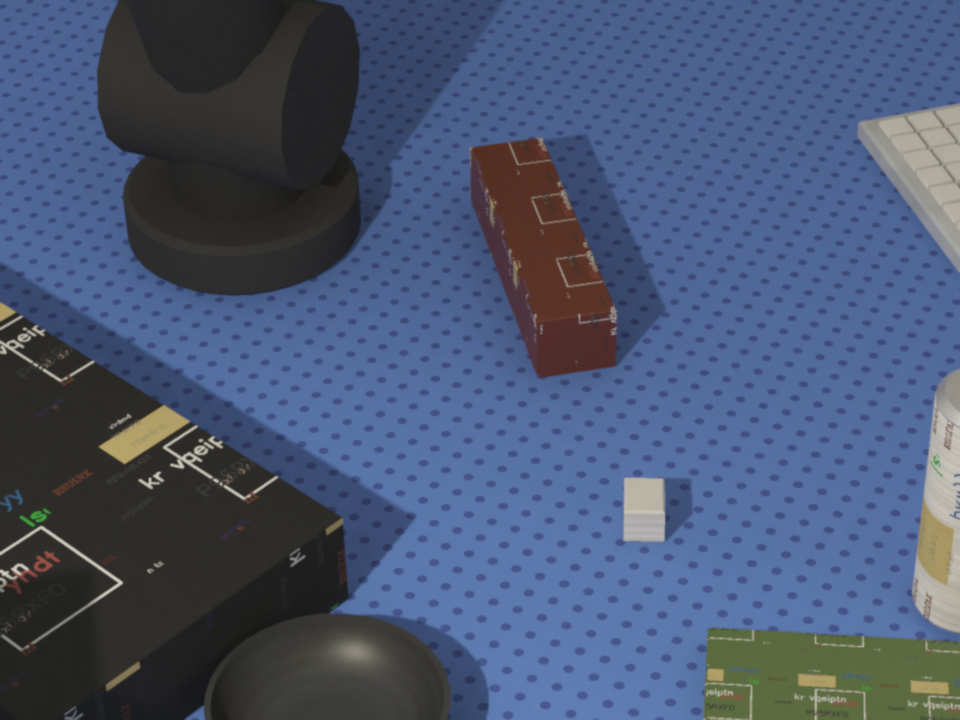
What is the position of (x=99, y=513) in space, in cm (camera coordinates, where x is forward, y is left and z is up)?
(123.3, 18.5, -7.5)

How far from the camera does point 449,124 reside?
5.251 feet

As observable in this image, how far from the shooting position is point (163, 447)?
1.271m

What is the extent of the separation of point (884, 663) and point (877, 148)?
17.43 inches

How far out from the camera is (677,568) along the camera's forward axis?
1.276 metres

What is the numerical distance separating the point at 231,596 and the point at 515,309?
315 millimetres

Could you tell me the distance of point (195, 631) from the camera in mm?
1177

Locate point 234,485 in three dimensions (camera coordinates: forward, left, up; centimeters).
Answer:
(124.8, 12.1, -6.2)

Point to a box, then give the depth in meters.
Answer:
(543, 258), 1.418 meters

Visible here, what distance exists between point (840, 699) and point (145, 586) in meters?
0.331

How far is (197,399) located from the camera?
4.559 feet

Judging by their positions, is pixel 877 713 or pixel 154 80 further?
pixel 154 80

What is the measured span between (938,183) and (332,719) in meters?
0.540

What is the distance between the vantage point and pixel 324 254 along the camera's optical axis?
1.468 m

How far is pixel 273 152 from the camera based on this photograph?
55.11 inches

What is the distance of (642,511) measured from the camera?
1.279 meters

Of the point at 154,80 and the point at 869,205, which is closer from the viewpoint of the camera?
the point at 154,80

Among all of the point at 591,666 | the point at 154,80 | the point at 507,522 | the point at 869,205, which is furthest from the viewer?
the point at 869,205
